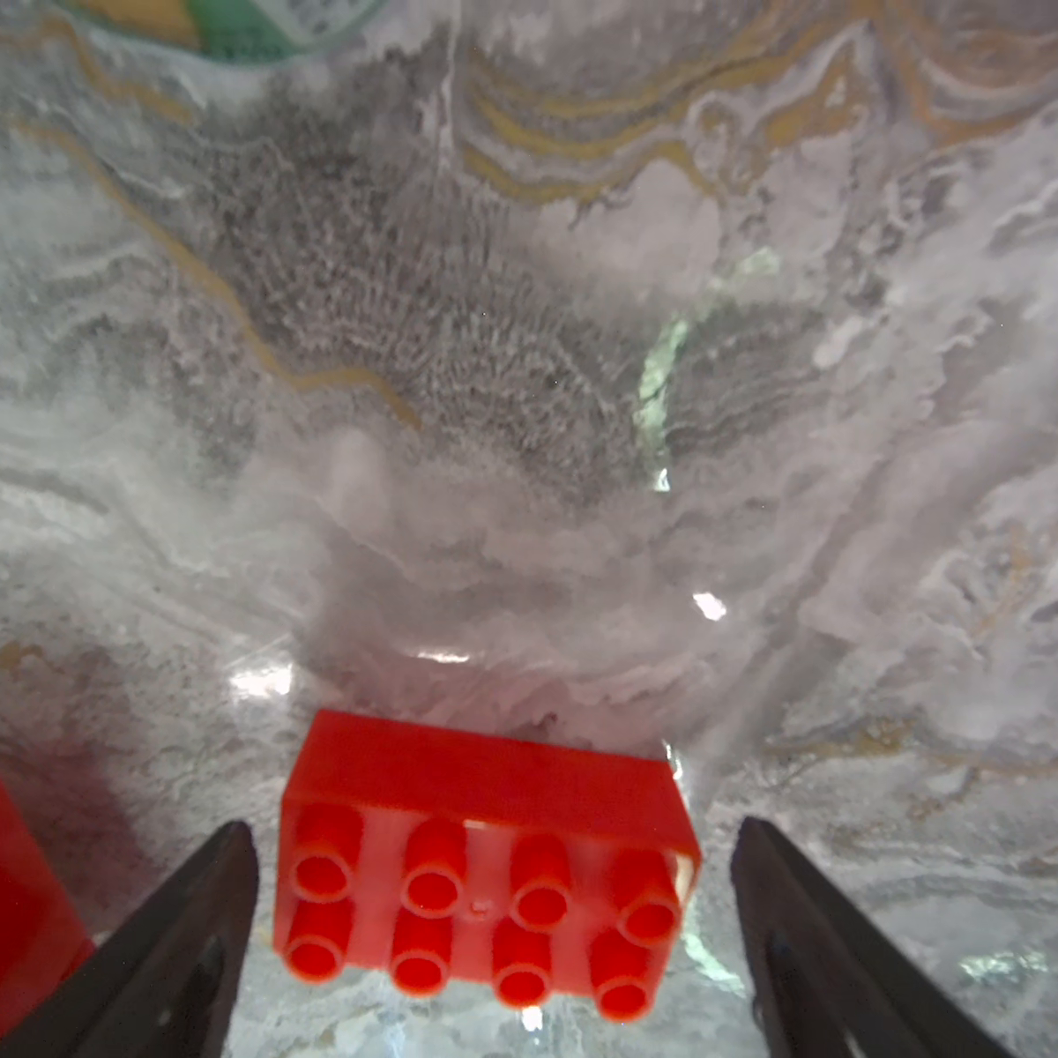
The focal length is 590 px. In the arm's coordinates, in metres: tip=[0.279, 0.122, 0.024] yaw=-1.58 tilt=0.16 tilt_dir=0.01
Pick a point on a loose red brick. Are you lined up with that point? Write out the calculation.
Loose red brick: at (487, 862)
Where the gripper would land: (493, 857)
Gap right in the picture ~ -0.001 m
Gap up in the picture ~ 0.004 m
Picture right, in the arm's axes = (cos(yaw), sin(yaw)) = (cos(-1.58), sin(-1.58)) = (-0.009, -1.000)
Picture up, in the arm's axes = (-sin(yaw), cos(yaw)) = (1.000, -0.009)
Move = gap right * picture right + gap up * picture up = -0.001 * (-0.009, -1.000) + 0.004 * (1.000, -0.009) = (0.004, 0.001) m
Target = tip + move = (0.279, 0.122) + (0.004, 0.001) = (0.283, 0.123) m
Length of the move = sqrt(0.004**2 + 0.001**2) = 0.004 m
Lined up (within 0.02 m)? 0.004 < 0.02, so yes
